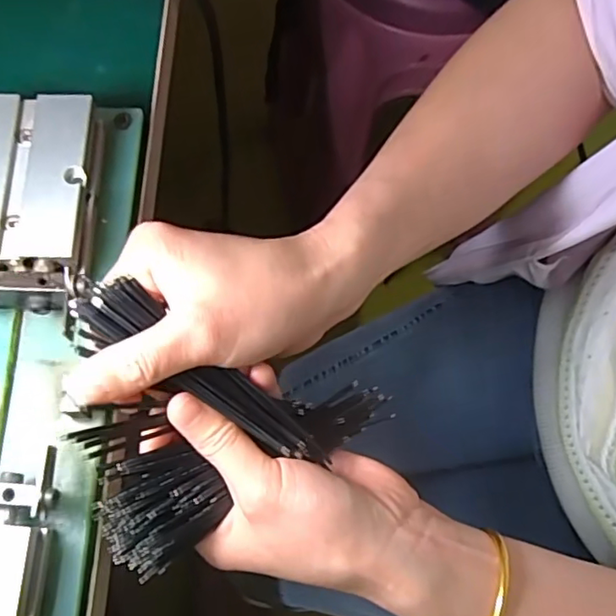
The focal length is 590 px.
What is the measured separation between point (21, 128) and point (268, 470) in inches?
6.95

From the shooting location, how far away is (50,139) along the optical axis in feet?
0.836

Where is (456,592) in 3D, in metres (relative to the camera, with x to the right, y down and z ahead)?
(0.058, 0.112, 0.217)

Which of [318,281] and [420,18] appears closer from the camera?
[318,281]

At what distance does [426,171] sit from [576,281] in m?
0.213

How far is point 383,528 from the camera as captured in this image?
0.217 metres

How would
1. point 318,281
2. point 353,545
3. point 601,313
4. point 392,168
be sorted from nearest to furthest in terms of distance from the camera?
point 353,545
point 318,281
point 392,168
point 601,313

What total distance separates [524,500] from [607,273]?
0.747 ft

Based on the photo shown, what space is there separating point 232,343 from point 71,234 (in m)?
0.080

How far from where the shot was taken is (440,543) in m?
0.225

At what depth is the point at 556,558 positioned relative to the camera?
10.01 inches

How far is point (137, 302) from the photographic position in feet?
0.733

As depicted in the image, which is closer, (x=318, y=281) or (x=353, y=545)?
(x=353, y=545)

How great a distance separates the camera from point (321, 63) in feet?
2.692

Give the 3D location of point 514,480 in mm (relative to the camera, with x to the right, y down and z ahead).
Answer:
(182, 156, 516)

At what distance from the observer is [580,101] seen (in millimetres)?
313

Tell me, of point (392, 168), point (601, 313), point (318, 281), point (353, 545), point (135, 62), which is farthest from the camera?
point (601, 313)

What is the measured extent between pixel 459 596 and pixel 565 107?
227mm

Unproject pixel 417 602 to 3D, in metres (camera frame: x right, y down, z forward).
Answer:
(0.042, 0.112, 0.210)

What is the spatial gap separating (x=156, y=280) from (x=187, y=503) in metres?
0.087

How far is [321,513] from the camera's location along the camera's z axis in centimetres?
20.9

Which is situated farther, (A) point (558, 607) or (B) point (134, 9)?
(B) point (134, 9)

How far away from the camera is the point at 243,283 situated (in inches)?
8.72
